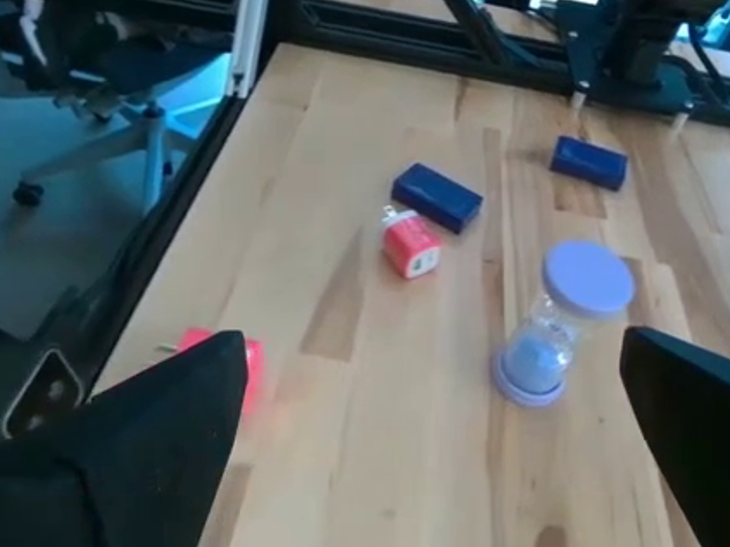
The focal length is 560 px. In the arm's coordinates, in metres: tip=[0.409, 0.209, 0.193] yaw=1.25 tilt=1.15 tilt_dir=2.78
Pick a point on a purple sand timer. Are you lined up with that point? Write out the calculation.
Purple sand timer: pixel (563, 340)
Going straight down, the gripper lands: below the image
Offset right in the image ≈ 0.091 m
Offset up in the image ≈ 0.110 m
Image right, in the arm's axes = (cos(yaw), sin(yaw)) = (cos(1.25), sin(1.25)) = (0.315, 0.949)
Image up, in the arm's axes = (-sin(yaw), cos(yaw)) = (-0.949, 0.315)
Move = offset right · image right + offset up · image up = 0.091 · (0.315, 0.949) + 0.110 · (-0.949, 0.315) = (-0.076, 0.121) m
Goal = tip + move = (0.409, 0.209) + (-0.076, 0.121) = (0.333, 0.330) m
Length of the move = √((-0.076)² + 0.121²) = 0.143 m
Lined up (within 0.02 m)? 0.143 ≥ 0.02, so no
